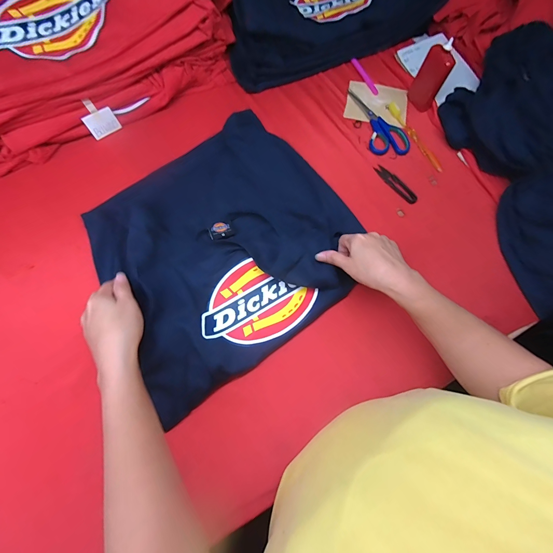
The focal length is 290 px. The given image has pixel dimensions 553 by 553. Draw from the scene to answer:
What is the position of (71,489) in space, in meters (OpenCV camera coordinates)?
(-0.282, 0.293, 0.401)

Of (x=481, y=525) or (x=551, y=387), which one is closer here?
(x=481, y=525)

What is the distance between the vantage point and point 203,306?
0.443m

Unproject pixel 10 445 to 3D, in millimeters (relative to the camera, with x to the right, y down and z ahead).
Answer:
(-363, 231, 398)

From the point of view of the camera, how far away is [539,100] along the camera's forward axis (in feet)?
1.634

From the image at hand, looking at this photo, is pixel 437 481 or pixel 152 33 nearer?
pixel 437 481

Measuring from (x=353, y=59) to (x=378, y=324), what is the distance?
59.3 cm

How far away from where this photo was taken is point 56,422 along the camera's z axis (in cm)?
42.9

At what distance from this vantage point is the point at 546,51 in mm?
518

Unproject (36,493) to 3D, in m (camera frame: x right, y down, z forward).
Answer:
(-0.321, 0.290, 0.390)

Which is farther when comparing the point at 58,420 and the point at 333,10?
the point at 333,10

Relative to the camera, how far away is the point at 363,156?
1.850 feet

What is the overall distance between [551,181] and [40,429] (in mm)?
883

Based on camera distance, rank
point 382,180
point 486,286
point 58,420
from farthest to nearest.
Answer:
point 382,180
point 486,286
point 58,420

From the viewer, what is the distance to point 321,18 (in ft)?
2.022

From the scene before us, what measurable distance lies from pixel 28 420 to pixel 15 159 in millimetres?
438

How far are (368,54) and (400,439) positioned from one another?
0.765 m

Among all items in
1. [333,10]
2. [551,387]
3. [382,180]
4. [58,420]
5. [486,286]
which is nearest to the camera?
[551,387]

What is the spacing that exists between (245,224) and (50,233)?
34.1 centimetres

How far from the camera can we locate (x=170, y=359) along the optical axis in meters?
0.382

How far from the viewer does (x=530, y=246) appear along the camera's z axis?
0.485m

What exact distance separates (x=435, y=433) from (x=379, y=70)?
0.720 m

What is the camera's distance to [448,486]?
19.6 centimetres
